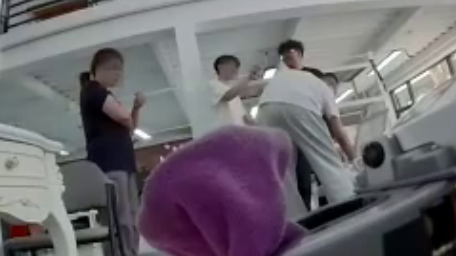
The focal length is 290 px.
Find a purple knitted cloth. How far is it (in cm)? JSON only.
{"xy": [216, 197], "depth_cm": 10.4}
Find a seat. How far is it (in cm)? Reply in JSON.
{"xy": [88, 193], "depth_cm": 139.6}
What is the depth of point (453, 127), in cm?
12.6
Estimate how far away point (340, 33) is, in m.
4.076
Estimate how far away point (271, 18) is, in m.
3.210
